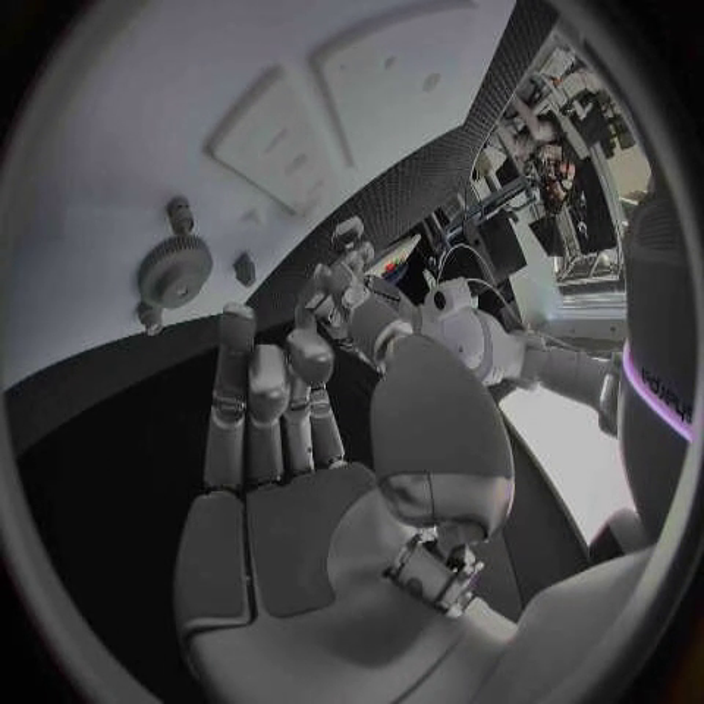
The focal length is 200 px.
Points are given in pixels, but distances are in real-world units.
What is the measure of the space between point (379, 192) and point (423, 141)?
88 mm

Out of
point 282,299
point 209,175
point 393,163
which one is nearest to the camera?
point 209,175

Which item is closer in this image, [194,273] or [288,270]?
[194,273]

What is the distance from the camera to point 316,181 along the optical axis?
0.466 ft

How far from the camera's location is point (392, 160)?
0.573 ft

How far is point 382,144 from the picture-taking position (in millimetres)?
141

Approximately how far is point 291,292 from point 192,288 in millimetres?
259

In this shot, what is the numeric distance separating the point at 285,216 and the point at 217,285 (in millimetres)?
93

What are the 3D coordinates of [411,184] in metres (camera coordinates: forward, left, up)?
(0.264, -0.105, 0.217)

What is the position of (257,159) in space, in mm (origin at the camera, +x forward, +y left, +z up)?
(88, 52, 91)

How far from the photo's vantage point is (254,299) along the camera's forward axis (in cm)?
28.3

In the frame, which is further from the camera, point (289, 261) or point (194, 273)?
point (289, 261)

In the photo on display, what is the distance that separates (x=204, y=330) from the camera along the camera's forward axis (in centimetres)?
24.3

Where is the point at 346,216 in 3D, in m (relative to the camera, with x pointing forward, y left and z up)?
(0.248, -0.001, 0.150)

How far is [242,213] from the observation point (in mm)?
126

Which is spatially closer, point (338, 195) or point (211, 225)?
point (211, 225)

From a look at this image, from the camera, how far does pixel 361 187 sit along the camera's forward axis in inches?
7.76

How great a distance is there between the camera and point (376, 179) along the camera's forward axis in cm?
20.5

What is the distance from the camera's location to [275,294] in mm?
328

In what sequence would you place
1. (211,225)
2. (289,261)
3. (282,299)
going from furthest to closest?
1. (282,299)
2. (289,261)
3. (211,225)

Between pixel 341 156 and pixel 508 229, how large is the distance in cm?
125.1

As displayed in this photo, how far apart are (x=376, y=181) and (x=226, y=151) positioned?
0.623 ft

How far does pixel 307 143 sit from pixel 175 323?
0.200m
